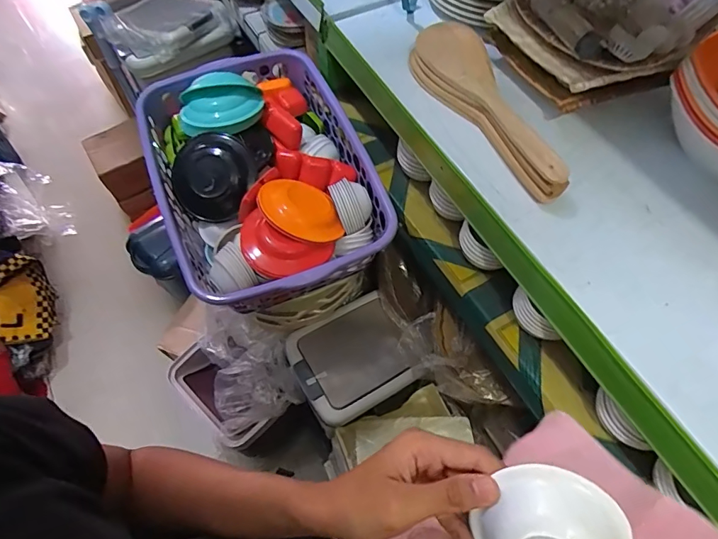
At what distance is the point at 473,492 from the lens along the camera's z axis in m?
0.259

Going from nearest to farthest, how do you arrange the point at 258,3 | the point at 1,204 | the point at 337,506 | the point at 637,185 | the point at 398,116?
1. the point at 337,506
2. the point at 637,185
3. the point at 398,116
4. the point at 258,3
5. the point at 1,204

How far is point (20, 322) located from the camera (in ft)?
4.314

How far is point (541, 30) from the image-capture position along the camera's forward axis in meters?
0.572

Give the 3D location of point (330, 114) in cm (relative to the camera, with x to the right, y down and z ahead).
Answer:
(-5.1, -28.0, 78.6)

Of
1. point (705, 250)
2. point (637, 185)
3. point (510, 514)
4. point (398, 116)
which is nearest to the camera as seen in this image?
point (510, 514)

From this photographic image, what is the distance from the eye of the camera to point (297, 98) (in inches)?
30.11

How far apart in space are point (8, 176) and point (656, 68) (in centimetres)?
186.3

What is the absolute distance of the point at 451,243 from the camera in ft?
2.211

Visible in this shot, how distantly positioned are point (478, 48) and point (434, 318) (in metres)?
0.413

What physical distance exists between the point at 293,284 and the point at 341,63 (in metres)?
0.418

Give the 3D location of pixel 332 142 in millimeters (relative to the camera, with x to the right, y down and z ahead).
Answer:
(-47, -228, 778)

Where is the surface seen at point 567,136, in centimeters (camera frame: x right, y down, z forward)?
(28.7, -18.3, 59.9)

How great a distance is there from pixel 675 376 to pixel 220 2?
1066 millimetres

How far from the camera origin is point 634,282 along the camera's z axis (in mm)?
492

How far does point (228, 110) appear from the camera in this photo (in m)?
0.698

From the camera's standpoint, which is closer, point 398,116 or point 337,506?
point 337,506

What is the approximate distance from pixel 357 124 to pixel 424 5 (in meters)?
0.224

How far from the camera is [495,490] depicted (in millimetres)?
258

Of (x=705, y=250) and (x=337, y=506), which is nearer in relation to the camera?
(x=337, y=506)

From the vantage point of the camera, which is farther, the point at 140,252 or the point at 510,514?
the point at 140,252

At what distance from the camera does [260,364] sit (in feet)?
2.703

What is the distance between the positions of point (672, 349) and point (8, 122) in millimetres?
2368
